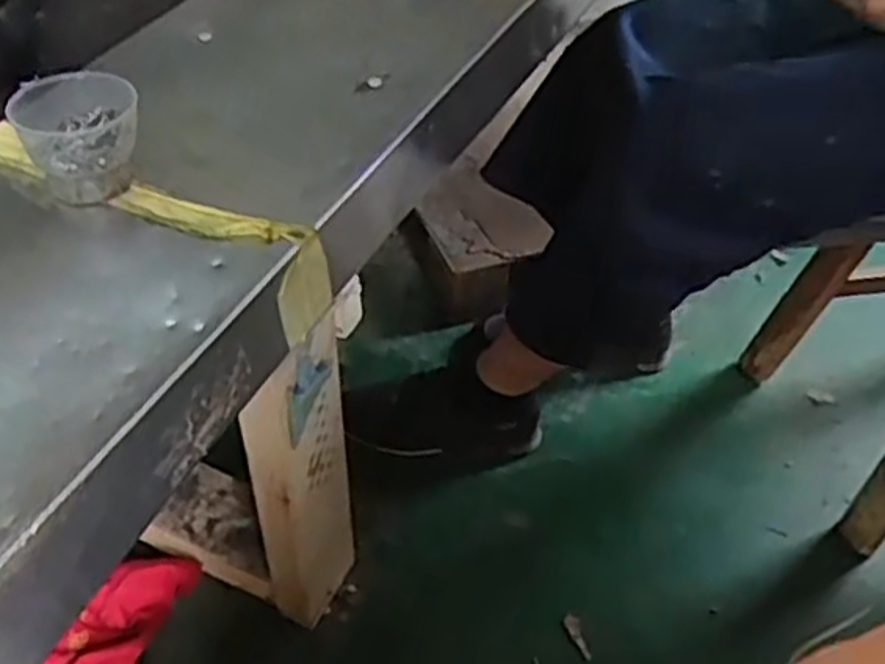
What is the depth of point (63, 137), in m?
0.477
